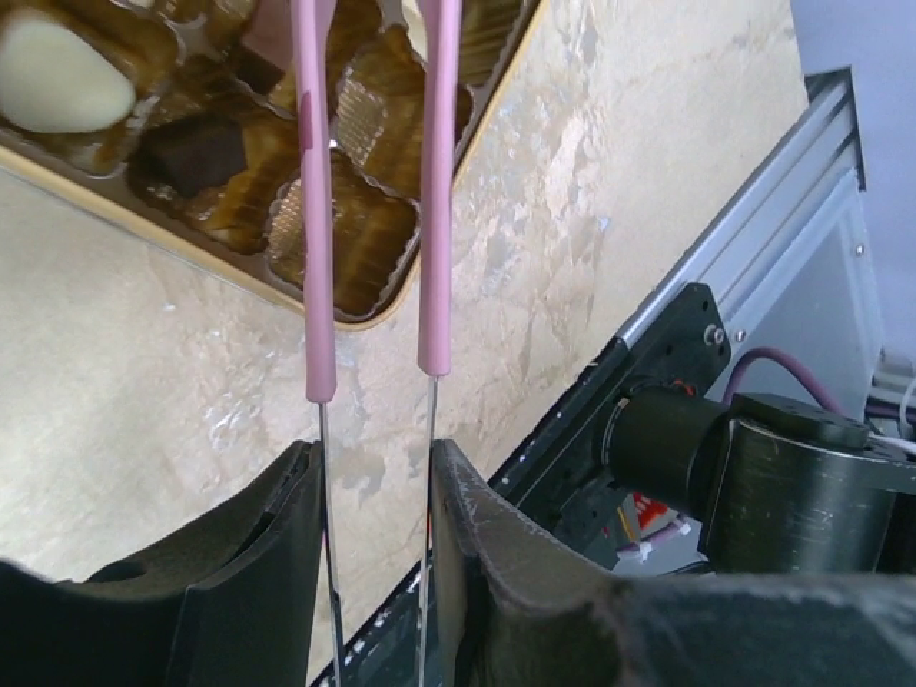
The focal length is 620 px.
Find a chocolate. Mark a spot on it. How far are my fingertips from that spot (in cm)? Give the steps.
Where the fingertips would meet: pixel (377, 454), depth ≈ 14.8 cm
Chocolate: pixel (192, 150), depth ≈ 18.0 cm
Ahead = object depth - fingertip depth = 18.0 - 14.8 = 3.2 cm
Right of the fingertips ≈ -5.6 cm
Down from the fingertips ≈ -8.3 cm
Total distance = √(ahead² + right² + down²) = √(3.2² + (-5.6)² + (-8.3)²) = 10.5 cm
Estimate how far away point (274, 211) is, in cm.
18.5
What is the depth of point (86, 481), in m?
0.216
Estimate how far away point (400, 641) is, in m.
0.310
